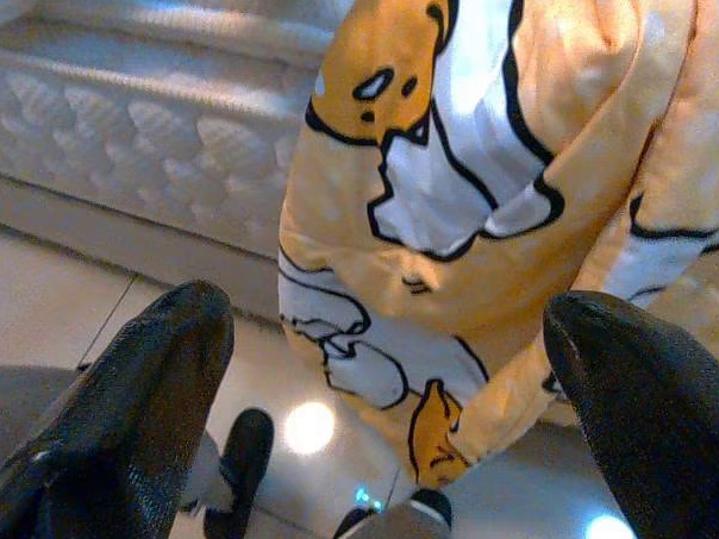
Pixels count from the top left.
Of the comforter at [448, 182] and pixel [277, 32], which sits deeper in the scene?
Pixel [277, 32]
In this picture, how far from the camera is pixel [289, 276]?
About 15.5 inches
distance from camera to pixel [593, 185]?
About 7.4 inches
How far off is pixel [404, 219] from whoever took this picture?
About 11.2 inches
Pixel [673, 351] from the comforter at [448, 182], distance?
About 6.5 inches
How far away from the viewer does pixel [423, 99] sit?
About 9.2 inches
